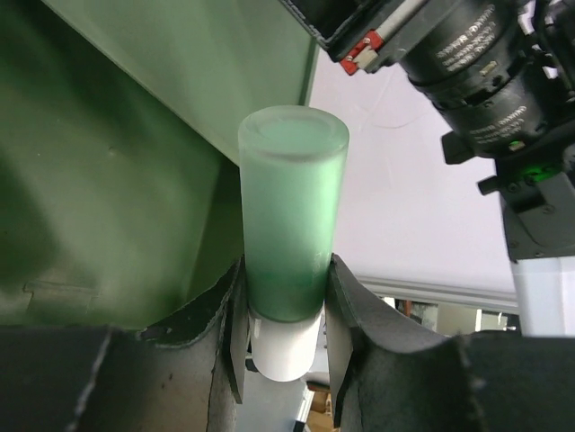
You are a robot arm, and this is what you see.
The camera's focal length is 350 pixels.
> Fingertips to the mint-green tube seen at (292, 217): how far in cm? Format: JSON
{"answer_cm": 5.4}
